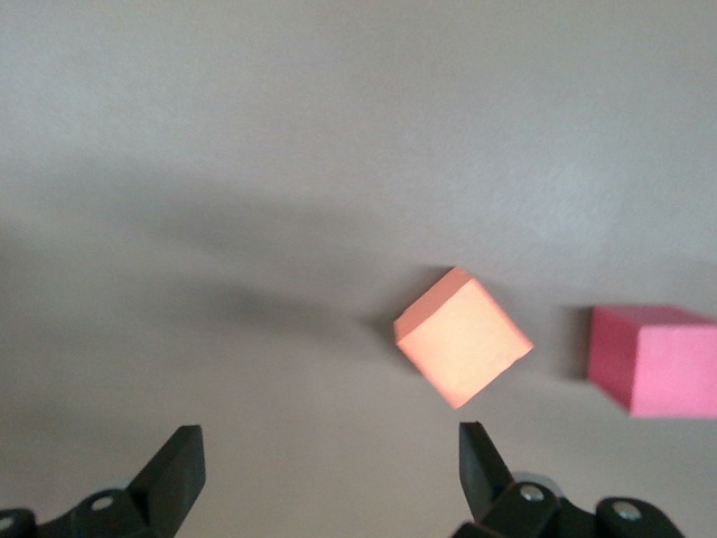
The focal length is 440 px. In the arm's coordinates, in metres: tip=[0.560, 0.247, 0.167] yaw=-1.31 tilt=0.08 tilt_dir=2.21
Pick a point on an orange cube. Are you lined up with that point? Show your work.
Orange cube: pixel (462, 337)
Going straight down, the gripper lands at: (360, 317)
Error right in the image ≈ 0.067 m
Error up in the image ≈ 0.003 m
Image right, in the arm's axes = (cos(yaw), sin(yaw)) = (cos(-1.31), sin(-1.31)) = (0.258, -0.966)
Image up, in the arm's axes = (-sin(yaw), cos(yaw)) = (0.966, 0.258)
Move = error right × image right + error up × image up = 0.067 × (0.258, -0.966) + 0.003 × (0.966, 0.258) = (0.020, -0.064) m
Goal = tip + move = (0.560, 0.247) + (0.020, -0.064) = (0.580, 0.183) m
Distance to move = √(0.020² + (-0.064)²) = 0.067 m
Lined up (within 0.02 m)? 0.067 ≥ 0.02, so no
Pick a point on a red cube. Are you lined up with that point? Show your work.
Red cube: pixel (655, 359)
Going straight down, the gripper lands at: (360, 317)
Error right in the image ≈ 0.187 m
Error up in the image ≈ -0.013 m
Image right, in the arm's axes = (cos(yaw), sin(yaw)) = (cos(-1.31), sin(-1.31)) = (0.258, -0.966)
Image up, in the arm's axes = (-sin(yaw), cos(yaw)) = (0.966, 0.258)
Move = error right × image right + error up × image up = 0.187 × (0.258, -0.966) + (-0.013) × (0.966, 0.258) = (0.036, -0.184) m
Goal = tip + move = (0.560, 0.247) + (0.036, -0.184) = (0.596, 0.063) m
Distance to move = √(0.036² + (-0.184)²) = 0.187 m
Lined up (within 0.02 m)? 0.187 ≥ 0.02, so no
